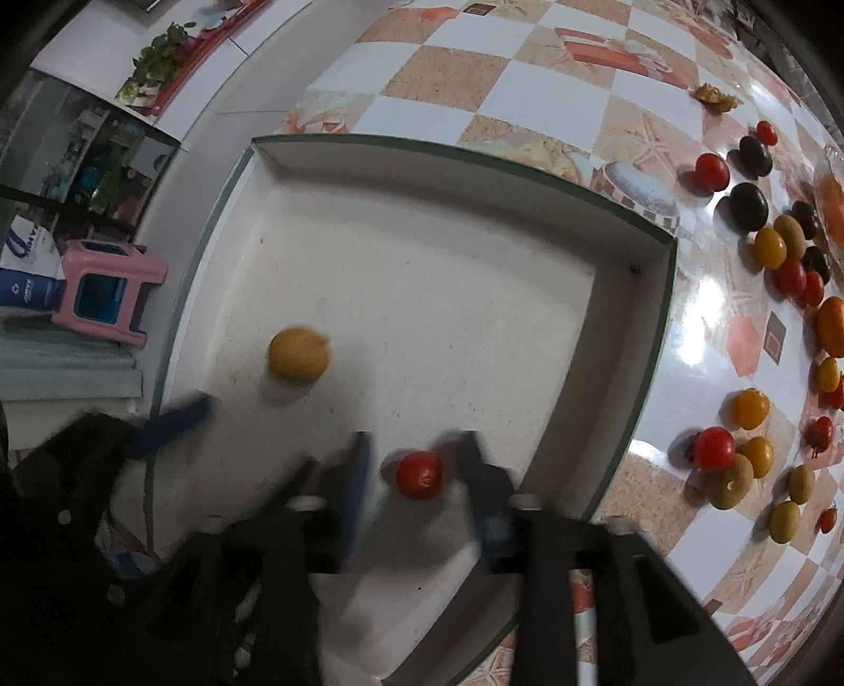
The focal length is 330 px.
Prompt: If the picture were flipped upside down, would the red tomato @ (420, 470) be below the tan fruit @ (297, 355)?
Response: No

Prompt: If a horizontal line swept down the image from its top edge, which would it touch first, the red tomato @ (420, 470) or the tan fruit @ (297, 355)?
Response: The tan fruit

